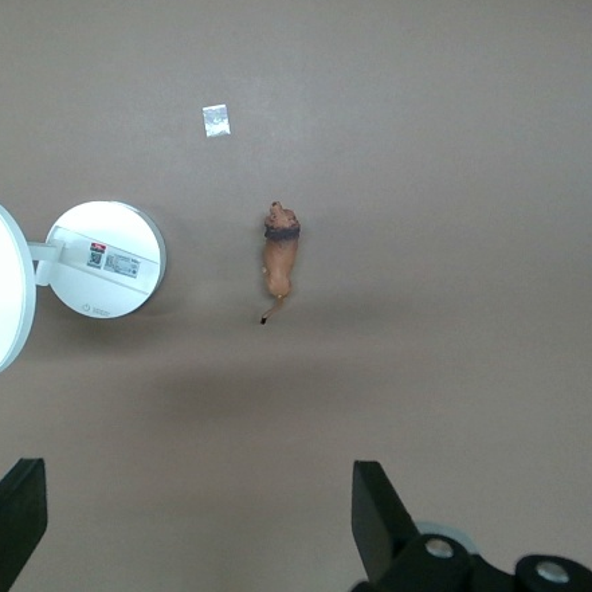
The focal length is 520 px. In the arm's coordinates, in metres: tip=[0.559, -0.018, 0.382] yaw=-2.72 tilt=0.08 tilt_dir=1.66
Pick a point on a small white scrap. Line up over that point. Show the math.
Small white scrap: pixel (216, 118)
Where the gripper would land: (233, 275)
Gap right in the picture ~ -0.015 m
Gap up in the picture ~ 0.160 m
Picture right, in the arm's axes = (cos(yaw), sin(yaw)) = (cos(-2.72), sin(-2.72)) = (-0.912, -0.409)
Picture up, in the arm's axes = (-sin(yaw), cos(yaw)) = (0.409, -0.912)
Move = gap right * picture right + gap up * picture up = -0.015 * (-0.912, -0.409) + 0.160 * (0.409, -0.912) = (0.079, -0.140) m
New position = tip + move = (0.559, -0.018) + (0.079, -0.140) = (0.638, -0.158) m
Length of the move = sqrt(0.079**2 + (-0.140)**2) = 0.161 m
Lined up to begin with (within 0.02 m)? 0.161 >= 0.02, so no
